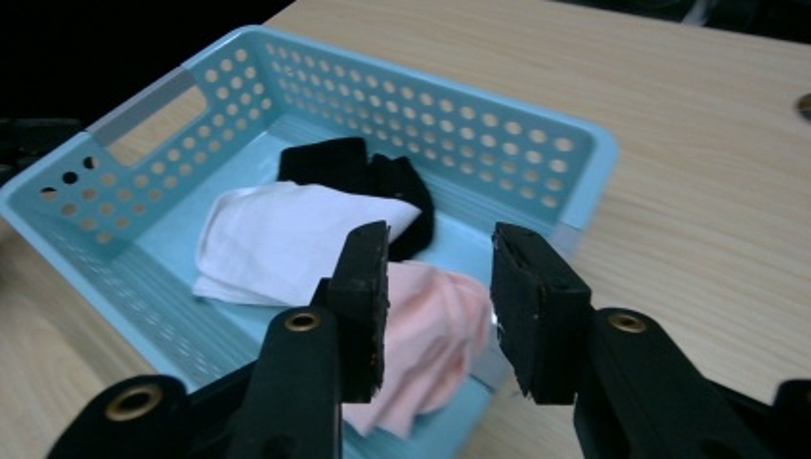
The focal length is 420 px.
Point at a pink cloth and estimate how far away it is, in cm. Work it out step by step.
Position in the image: (437, 324)
Opposite edges: (395, 433), (447, 273)
Apparent size = √((447 − 395)² + (433 − 273)²) = 168 px
Physical size ≈ 9.0 cm
Depth = focal length × physical size ÷ apparent size = 420 × 9.0 ÷ 168 = 22.5 cm
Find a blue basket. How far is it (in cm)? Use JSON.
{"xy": [106, 205], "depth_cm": 29.0}
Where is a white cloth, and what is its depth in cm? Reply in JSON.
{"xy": [278, 228], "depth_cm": 25.3}
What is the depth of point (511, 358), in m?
0.087
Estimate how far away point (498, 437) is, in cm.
21.0
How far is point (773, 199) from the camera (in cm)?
27.0
